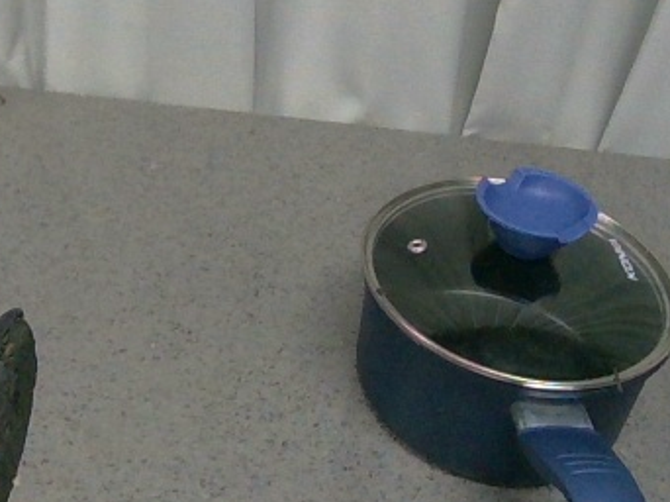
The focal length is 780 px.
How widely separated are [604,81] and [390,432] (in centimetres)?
41.6

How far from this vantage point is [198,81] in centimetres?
71.4

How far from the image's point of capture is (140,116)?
0.71 metres

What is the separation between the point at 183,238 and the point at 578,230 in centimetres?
29.1

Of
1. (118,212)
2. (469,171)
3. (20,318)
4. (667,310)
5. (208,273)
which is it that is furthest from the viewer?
(469,171)

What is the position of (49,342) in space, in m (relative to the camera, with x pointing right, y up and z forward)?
(-0.175, -0.056, 0.473)

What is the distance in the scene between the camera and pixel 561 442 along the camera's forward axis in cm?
35.2

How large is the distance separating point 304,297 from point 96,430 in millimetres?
166

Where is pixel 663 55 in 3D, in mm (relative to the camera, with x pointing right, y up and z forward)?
(275, 164, 663)

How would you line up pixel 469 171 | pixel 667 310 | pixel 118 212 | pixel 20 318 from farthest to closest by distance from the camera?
pixel 469 171 > pixel 118 212 > pixel 667 310 > pixel 20 318

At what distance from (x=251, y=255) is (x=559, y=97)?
13.11 inches

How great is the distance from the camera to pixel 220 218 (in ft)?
1.95

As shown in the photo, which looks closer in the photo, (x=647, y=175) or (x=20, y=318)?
(x=20, y=318)

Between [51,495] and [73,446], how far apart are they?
0.03 metres

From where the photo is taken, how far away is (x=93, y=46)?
70.3 centimetres

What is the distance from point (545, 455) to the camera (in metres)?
0.35

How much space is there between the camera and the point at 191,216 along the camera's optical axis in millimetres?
590

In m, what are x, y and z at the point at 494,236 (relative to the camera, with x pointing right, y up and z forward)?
(0.083, 0.008, 0.417)

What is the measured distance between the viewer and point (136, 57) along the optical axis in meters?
0.70

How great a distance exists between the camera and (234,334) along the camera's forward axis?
49.4 cm

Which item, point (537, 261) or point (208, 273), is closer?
point (537, 261)

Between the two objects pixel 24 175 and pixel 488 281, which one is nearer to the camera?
pixel 488 281

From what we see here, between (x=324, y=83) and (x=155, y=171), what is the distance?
18.4cm
